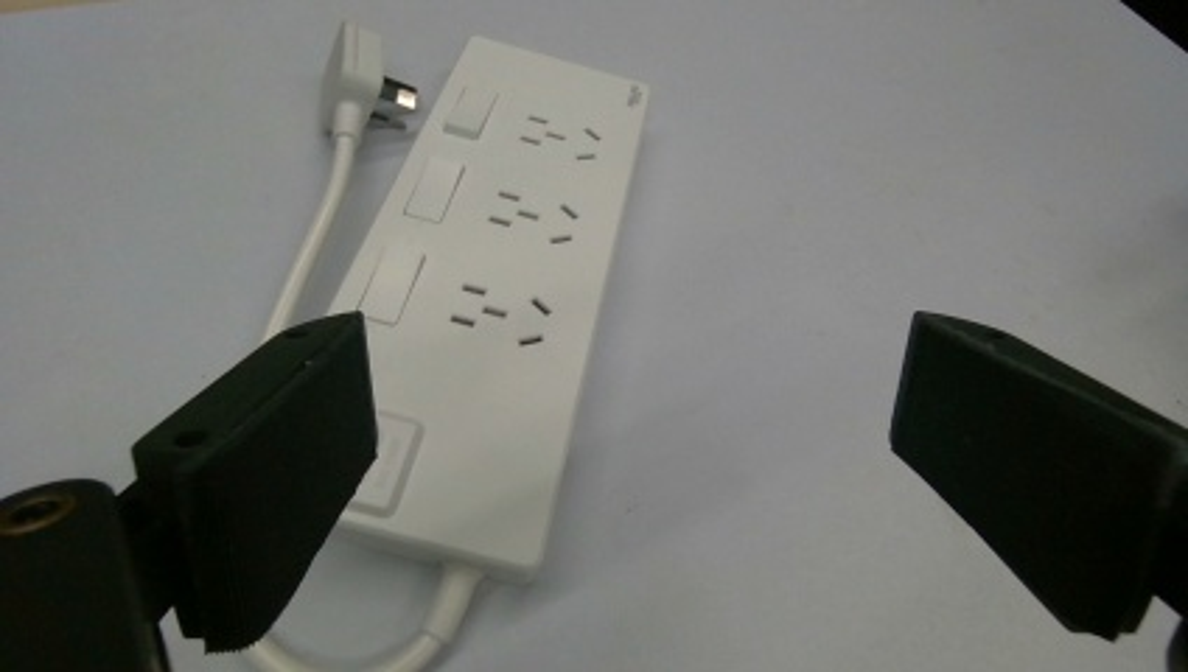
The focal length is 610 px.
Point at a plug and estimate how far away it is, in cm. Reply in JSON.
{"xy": [365, 96], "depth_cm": 24.0}
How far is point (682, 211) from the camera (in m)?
0.270
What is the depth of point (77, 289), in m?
0.209
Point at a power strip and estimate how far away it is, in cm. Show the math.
Location: (477, 275)
Endpoints: (347, 275), (593, 332)
Apparent size = √((593 − 347)² + (332 − 275)²) = 253 px
True size ≈ 8.4 cm
Depth = focal length × true size / apparent size = 610 × 8.4 / 253 = 20.3 cm
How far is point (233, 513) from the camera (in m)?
0.064
